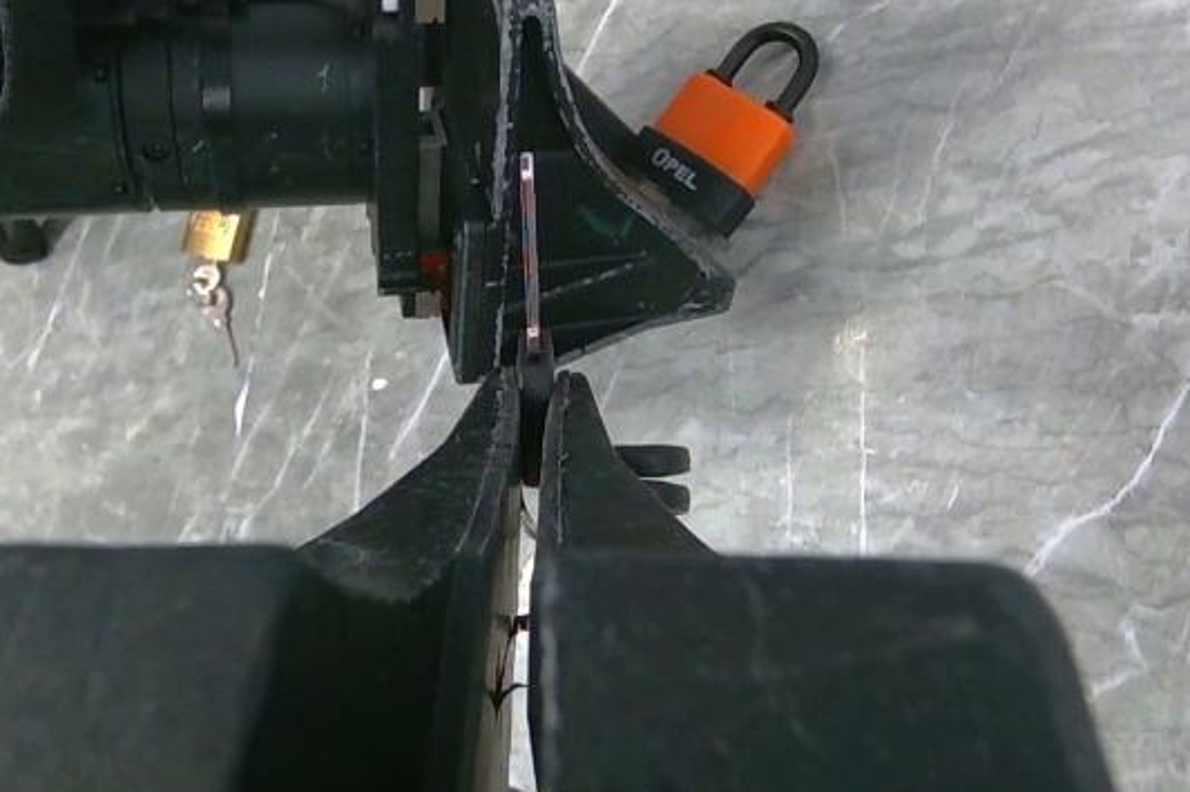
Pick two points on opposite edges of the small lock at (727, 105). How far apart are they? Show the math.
True span ≈ 4.2 cm
Edge pixels: (696, 76), (784, 158)
Span in the image = √((784 − 696)² + (158 − 76)²) = 120 px
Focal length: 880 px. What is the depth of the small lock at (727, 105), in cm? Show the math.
Distance = focal length × true span / span in the image = 880 × 4.2 / 120 = 30.8 cm
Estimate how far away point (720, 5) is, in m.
0.324
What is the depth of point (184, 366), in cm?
44.3
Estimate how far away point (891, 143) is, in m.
0.281
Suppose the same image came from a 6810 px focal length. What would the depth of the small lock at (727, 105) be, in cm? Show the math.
Distance = focal length × true span / span in the image = 6810 × 4.2 / 120 = 238.3 cm
